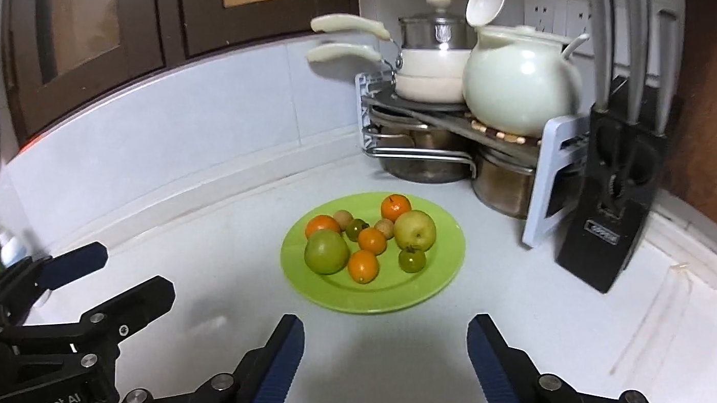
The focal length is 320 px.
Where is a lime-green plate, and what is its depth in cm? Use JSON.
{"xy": [394, 291], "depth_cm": 31.7}
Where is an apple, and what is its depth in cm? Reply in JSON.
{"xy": [413, 226], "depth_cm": 35.5}
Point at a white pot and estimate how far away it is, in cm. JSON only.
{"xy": [519, 78], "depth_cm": 28.8}
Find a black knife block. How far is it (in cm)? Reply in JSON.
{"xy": [627, 157], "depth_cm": 21.6}
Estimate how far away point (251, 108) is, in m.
0.485
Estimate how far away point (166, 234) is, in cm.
44.2
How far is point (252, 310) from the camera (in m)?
0.319
